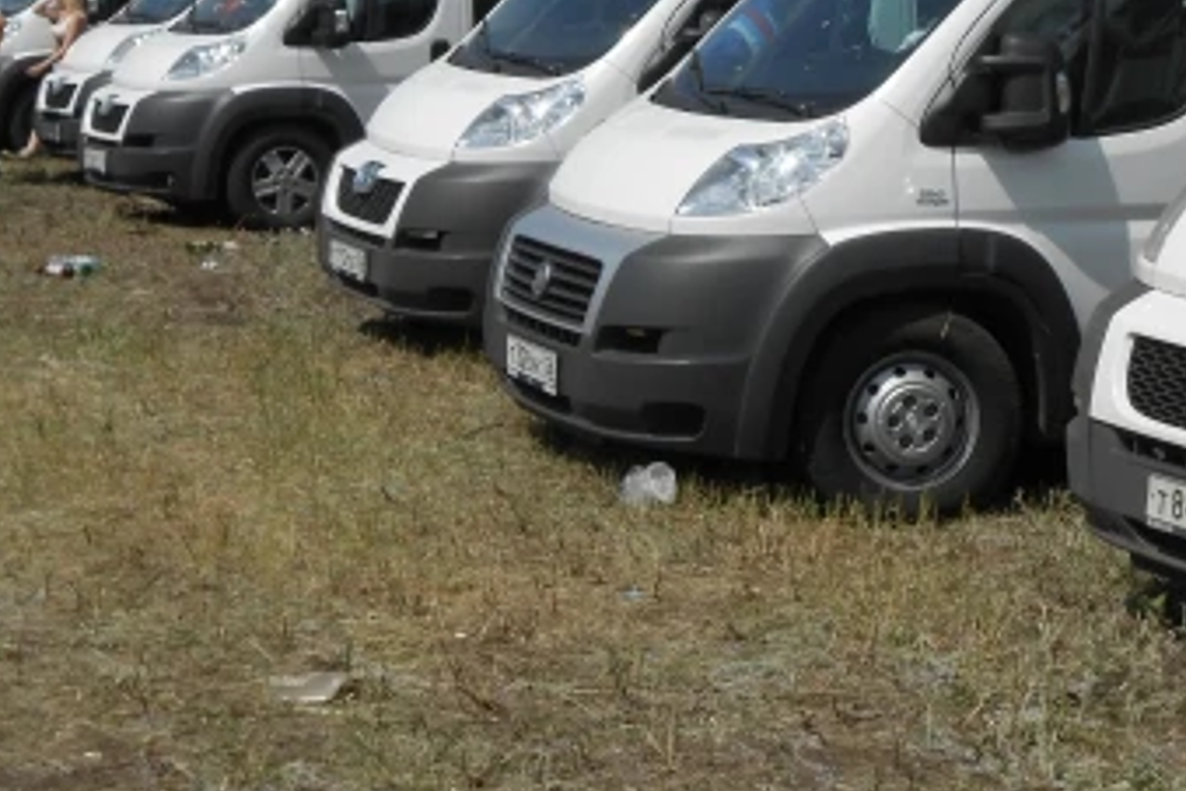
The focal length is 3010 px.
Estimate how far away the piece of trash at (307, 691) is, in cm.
742.0
